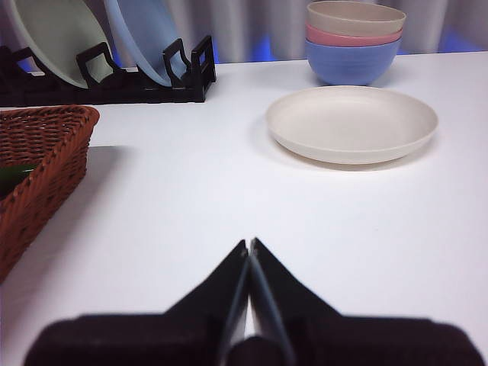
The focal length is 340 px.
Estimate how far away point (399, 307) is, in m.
0.230
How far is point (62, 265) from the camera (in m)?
0.278
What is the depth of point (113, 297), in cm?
25.0
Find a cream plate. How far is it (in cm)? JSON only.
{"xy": [339, 125], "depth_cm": 45.2}
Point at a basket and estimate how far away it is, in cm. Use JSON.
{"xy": [48, 137], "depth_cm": 38.8}
